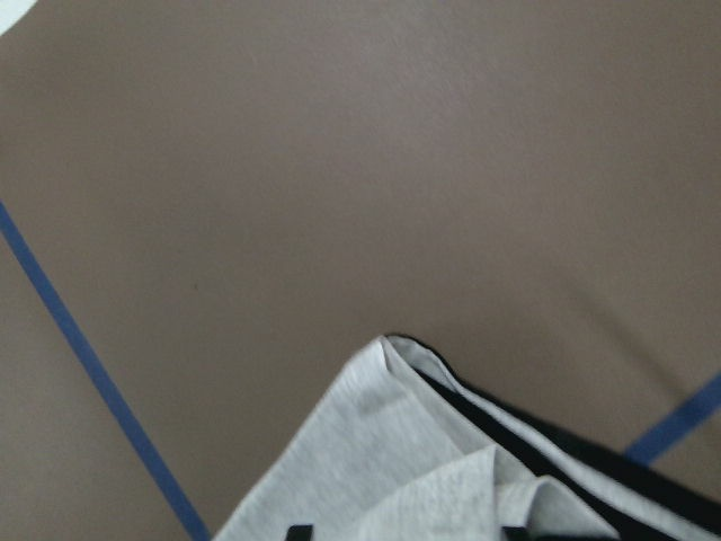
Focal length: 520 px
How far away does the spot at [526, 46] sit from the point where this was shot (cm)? Roughly 24.1 centimetres.
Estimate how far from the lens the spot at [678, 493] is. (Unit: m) Roughly 0.201 metres.
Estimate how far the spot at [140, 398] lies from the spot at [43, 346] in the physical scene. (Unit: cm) Roughly 7.0 centimetres.
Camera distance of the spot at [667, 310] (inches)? Roughly 8.3 inches.
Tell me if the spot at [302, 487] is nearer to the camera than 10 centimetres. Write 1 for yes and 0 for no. 0
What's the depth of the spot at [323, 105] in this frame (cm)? Roughly 26.1 centimetres.
